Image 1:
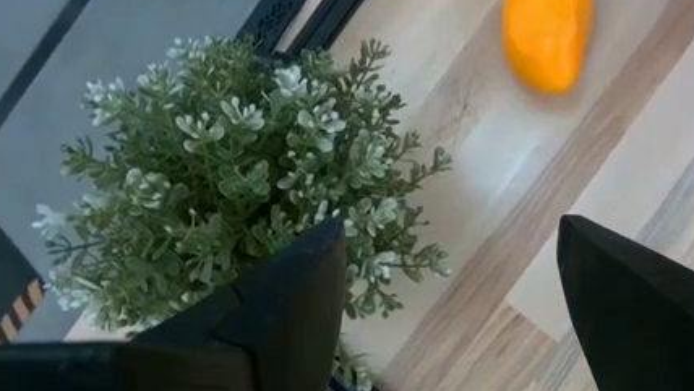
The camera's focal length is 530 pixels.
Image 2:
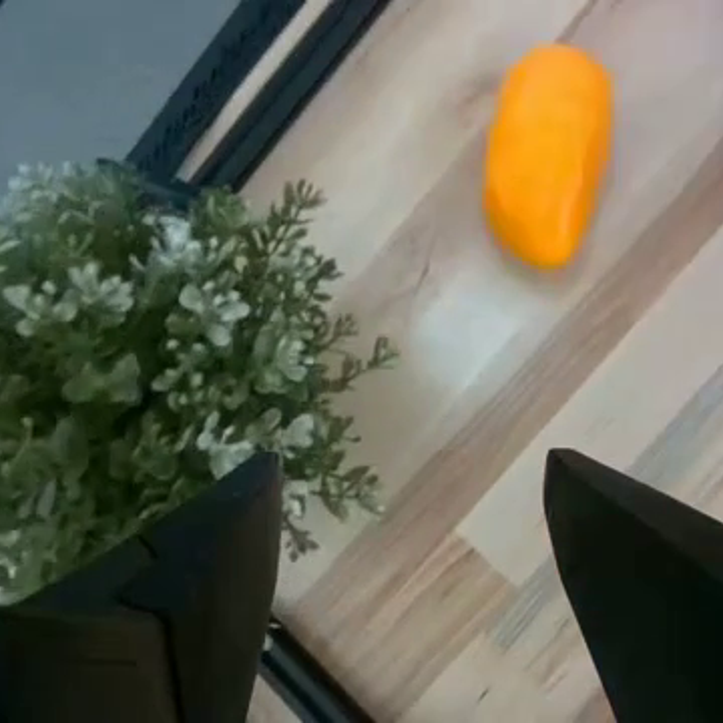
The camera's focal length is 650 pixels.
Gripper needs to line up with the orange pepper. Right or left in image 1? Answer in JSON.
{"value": "right"}
